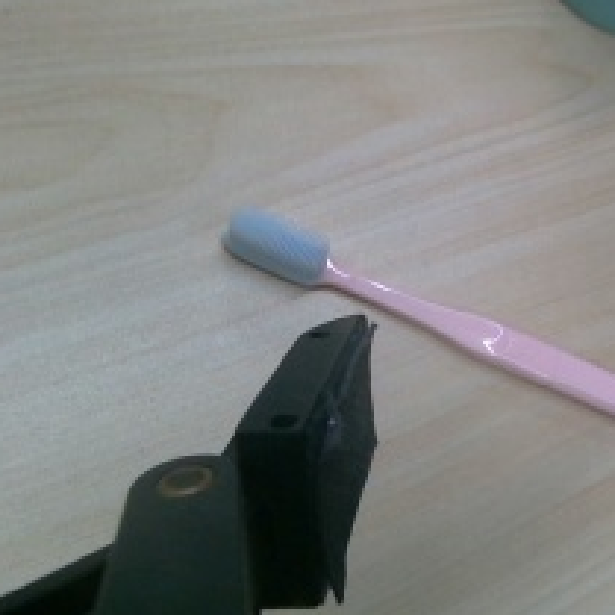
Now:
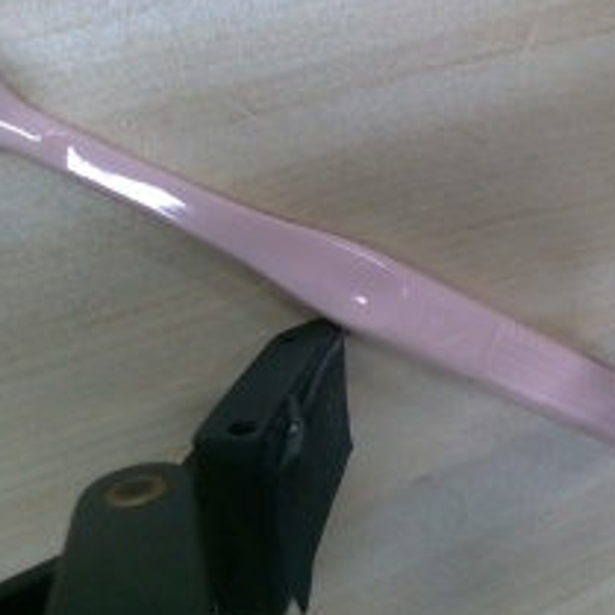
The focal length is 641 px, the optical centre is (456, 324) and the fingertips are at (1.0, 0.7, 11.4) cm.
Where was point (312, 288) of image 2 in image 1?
[463, 338]
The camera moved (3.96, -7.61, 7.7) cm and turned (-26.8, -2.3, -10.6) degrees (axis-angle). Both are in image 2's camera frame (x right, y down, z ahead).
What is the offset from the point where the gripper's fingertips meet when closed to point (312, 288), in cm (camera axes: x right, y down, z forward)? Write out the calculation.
In image 1: (463, 338)
Lens distortion: small
Without the rotation = (463, 338) rotated by (26.8, 2.3, 10.6) degrees = (518, 23)
Disparity in y = 23 - 288 = -265 px
Pixels from centre = 23 - 324 = -301 px
Depth = (focal length × move down - pixels from centre × move ahead) / disparity = (641 × (-7.61) - (-301) × 7.7) / (-265) = (-4878.01 - (-2317.7)) / (-265) = -2560.31 / (-265) = 9.7 cm
Right of the camera = (x - centre x) × depth / focal length = (312 - 456) × 9.7 / 641 = -2.2 cm
Down from the camera = (y - centre y) × depth / focal length = (288 - 324) × 9.7 / 641 = -0.5 cm
From the fingertips = (right, down, depth) - fingertips = (-2.2, -0.5, 9.7) - (1.0, 0.7, 11.4) = (-3.2, -1.2, -1.7) cm
Between the fingers? maybe
